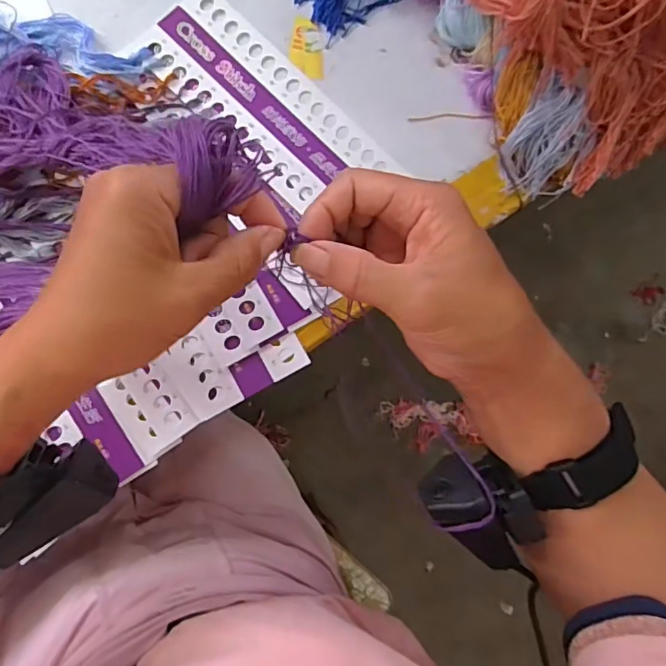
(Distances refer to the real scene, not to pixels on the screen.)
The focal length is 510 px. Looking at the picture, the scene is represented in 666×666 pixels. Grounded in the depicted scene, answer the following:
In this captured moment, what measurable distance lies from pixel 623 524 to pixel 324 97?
13.28 inches

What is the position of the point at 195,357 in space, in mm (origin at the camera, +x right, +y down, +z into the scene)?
(-100, 17, 350)

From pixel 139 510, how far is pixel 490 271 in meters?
0.35

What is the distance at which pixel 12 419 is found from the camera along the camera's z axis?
188 millimetres

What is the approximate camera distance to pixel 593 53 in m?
0.35

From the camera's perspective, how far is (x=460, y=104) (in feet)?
1.35

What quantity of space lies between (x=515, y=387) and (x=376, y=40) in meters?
0.30

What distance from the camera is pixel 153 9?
367mm

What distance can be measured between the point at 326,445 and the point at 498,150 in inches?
31.18

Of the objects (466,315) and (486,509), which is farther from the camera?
(486,509)

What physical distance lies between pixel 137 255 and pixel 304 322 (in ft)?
0.63

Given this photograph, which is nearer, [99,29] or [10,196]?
[10,196]

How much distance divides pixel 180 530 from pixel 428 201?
32.2cm

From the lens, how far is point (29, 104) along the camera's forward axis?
314 millimetres

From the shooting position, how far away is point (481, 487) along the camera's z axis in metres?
0.27

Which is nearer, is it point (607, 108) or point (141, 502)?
point (607, 108)

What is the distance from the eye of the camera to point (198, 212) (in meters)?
0.21

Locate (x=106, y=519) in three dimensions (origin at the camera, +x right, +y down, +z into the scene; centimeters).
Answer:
(-19.5, 15.7, 41.1)

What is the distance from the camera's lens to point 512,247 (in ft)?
4.06

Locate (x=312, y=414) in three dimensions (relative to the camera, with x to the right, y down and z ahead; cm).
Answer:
(-5.4, 16.8, 107.4)

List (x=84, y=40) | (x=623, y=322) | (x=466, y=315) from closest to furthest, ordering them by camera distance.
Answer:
(x=466, y=315), (x=84, y=40), (x=623, y=322)

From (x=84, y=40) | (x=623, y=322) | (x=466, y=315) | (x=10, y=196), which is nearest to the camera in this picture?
(x=466, y=315)

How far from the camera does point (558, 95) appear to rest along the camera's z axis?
1.238 feet
